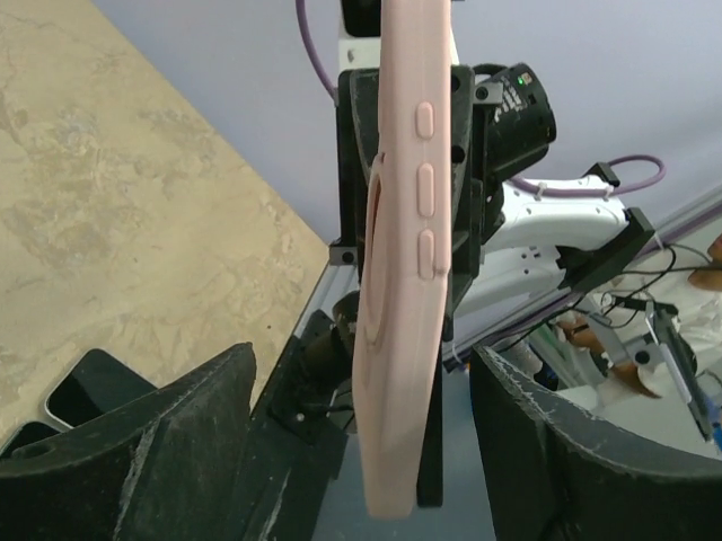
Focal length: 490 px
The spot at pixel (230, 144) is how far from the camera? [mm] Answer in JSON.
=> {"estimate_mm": 794}
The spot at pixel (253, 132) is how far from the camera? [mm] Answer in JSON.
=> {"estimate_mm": 782}
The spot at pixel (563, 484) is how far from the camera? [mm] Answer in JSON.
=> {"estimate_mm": 70}
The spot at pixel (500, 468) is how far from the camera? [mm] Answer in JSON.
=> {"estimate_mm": 107}
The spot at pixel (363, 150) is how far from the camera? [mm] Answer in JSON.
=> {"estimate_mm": 212}
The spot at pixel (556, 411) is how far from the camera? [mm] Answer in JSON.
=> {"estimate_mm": 90}
